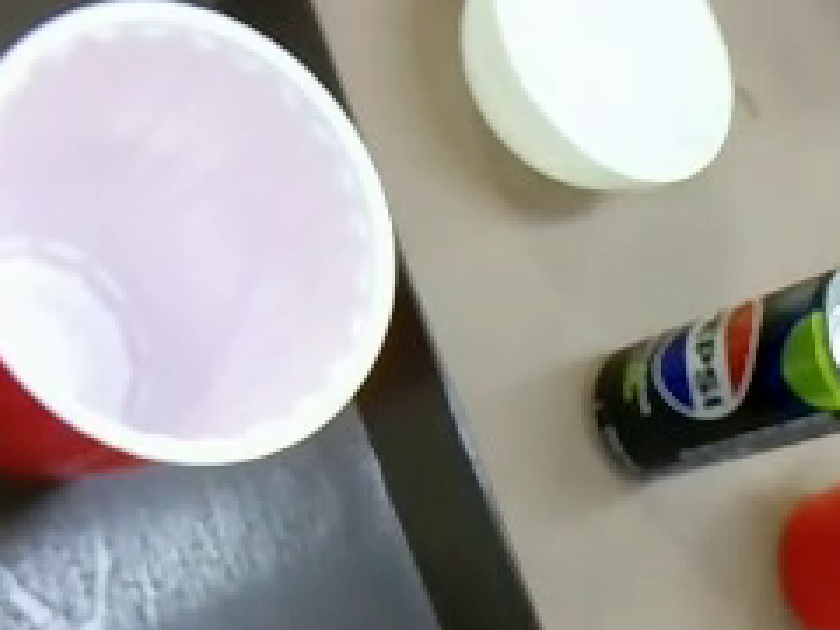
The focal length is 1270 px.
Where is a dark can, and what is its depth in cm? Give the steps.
Location: (764, 365)
Endpoints: (740, 307), (779, 445)
Apparent size = sqrt((779 - 740)^2 + (445 - 307)^2) = 143 px
Real size: about 4.8 cm
Distance = focal length * real size / apparent size = 1270 * 4.8 / 143 = 42.6 cm
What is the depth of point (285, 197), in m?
0.290
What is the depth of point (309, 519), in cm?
39.1
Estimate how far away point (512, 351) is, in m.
0.461
